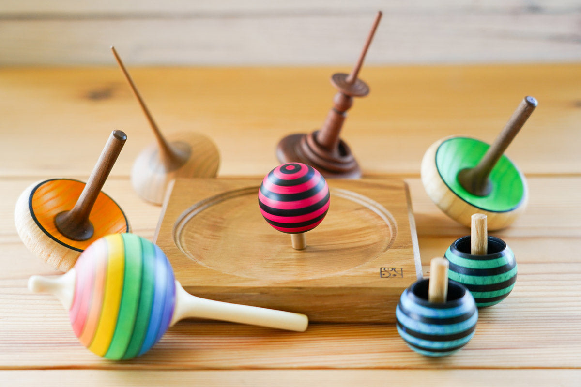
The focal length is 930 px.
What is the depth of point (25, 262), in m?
0.449
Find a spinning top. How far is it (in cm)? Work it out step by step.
Location: (137, 299)
Edge pixels: (28, 282), (307, 322)
Apparent size = √((307 - 28)² + (322 - 282)²) = 282 px
Physical size ≈ 11.1 cm
Distance from the camera = focal length × physical size / apparent size = 930 × 11.1 / 282 = 36.6 cm
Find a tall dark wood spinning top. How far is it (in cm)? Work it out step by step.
Location: (328, 136)
Edge pixels: (313, 165), (381, 12)
Apparent size = √((381 - 313)² + (165 - 12)²) = 167 px
Physical size ≈ 9.2 cm
Distance from the camera = focal length × physical size / apparent size = 930 × 9.2 / 167 = 51.2 cm
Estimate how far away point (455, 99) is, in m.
0.626
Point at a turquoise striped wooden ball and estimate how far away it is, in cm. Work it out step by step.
Location: (436, 319)
Edge pixels: (395, 318), (477, 320)
Apparent size = √((477 - 395)² + (320 - 318)²) = 82 px
Physical size ≈ 3.2 cm
Distance from the camera = focal length × physical size / apparent size = 930 × 3.2 / 82 = 36.3 cm
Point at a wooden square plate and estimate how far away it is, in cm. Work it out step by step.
Location: (282, 273)
Edge pixels: (154, 238), (419, 261)
Apparent size = √((419 - 154)² + (261 - 238)²) = 266 px
Physical size ≈ 12.3 cm
Distance from the camera = focal length × physical size / apparent size = 930 × 12.3 / 266 = 43.0 cm
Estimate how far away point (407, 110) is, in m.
0.611
